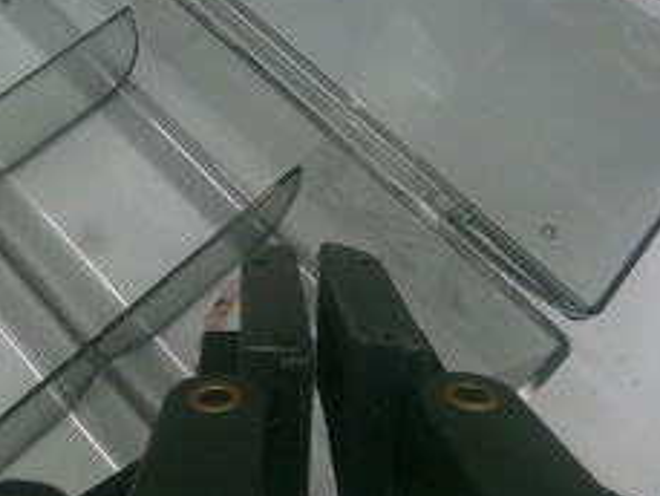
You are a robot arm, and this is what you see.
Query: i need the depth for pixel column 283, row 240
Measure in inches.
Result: Close to 6.0 in.
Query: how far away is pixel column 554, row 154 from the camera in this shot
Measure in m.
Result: 0.179 m.
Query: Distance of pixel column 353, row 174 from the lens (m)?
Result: Depth: 0.125 m.
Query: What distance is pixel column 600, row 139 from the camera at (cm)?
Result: Pixel column 600, row 139 sits about 18.3 cm away.
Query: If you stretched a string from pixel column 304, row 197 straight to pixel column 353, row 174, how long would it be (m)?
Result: It's about 0.028 m.
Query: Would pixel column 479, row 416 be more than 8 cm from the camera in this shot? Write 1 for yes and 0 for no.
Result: 0
